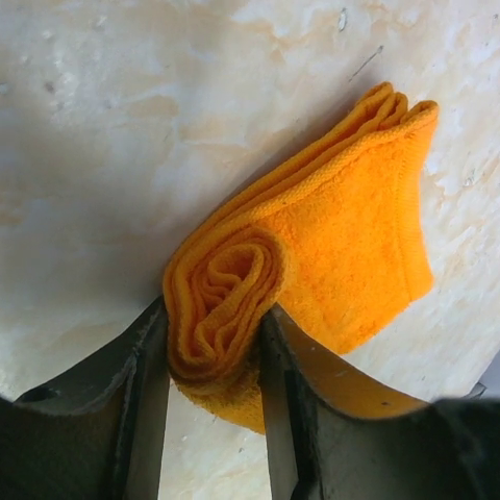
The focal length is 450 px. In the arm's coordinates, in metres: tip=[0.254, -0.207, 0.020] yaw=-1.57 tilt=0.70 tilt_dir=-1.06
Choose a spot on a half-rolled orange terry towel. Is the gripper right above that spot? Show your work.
Half-rolled orange terry towel: pixel (308, 245)
Where the gripper would land: (192, 290)
Gap right in the picture ≈ 0.042 m
Gap up in the picture ≈ 0.010 m
Picture right, in the arm's axes = (cos(yaw), sin(yaw)) = (cos(-1.57), sin(-1.57)) = (0.001, -1.000)
Picture up, in the arm's axes = (-sin(yaw), cos(yaw)) = (1.000, 0.001)
Move = gap right × picture right + gap up × picture up = 0.042 × (0.001, -1.000) + 0.010 × (1.000, 0.001) = (0.010, -0.042) m
Target = tip + move = (0.254, -0.207) + (0.010, -0.042) = (0.264, -0.249) m
Length of the move = √(0.010² + (-0.042)²) = 0.043 m
Lined up (within 0.02 m)? 0.043 ≥ 0.02, so no
